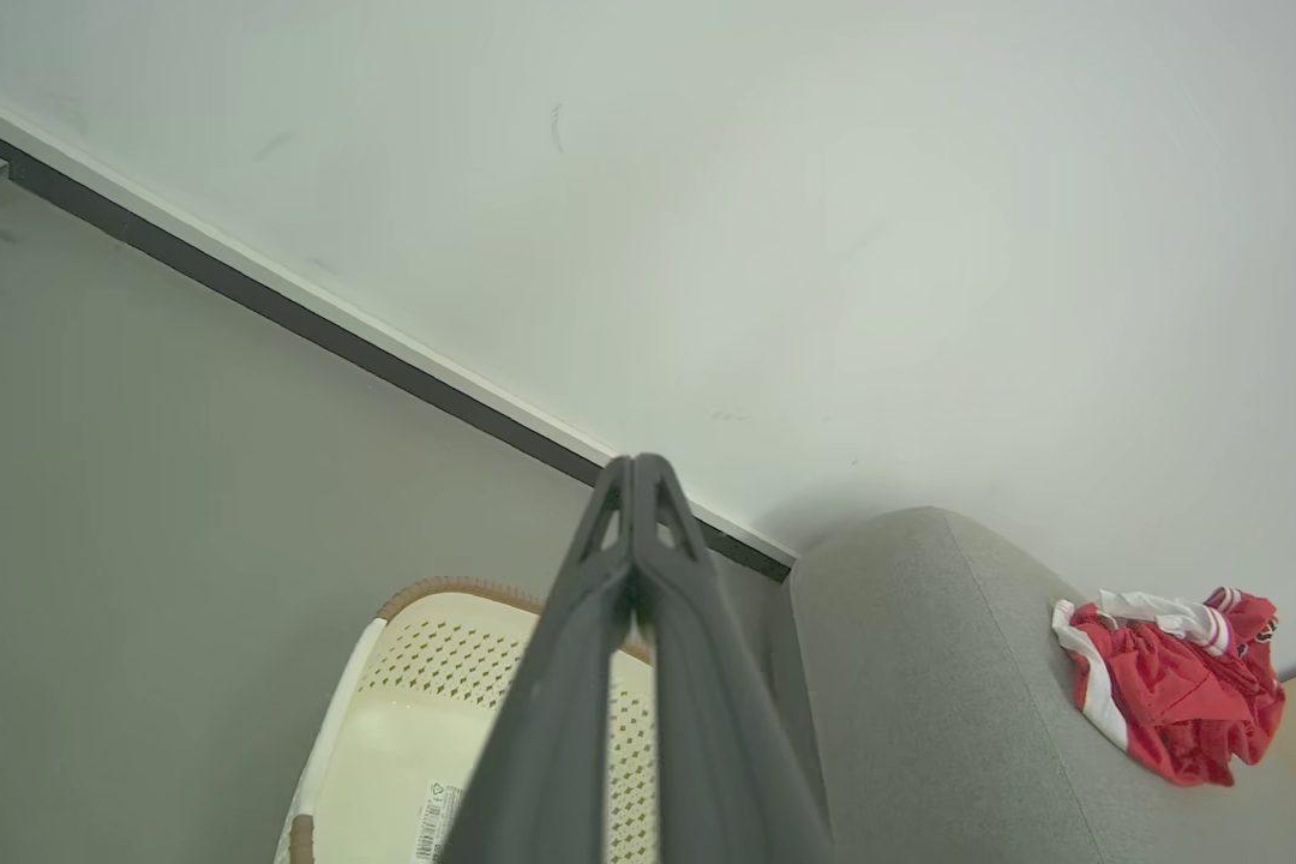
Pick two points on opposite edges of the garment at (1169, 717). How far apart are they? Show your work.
Physical size ≈ 16.7 cm
Opposite edges: (1166, 601), (1172, 782)
Apparent size = √((1172 − 1166)² + (782 − 601)²) = 181 px
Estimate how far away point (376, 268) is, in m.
0.599
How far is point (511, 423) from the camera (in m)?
0.742
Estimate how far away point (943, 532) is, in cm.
66.2
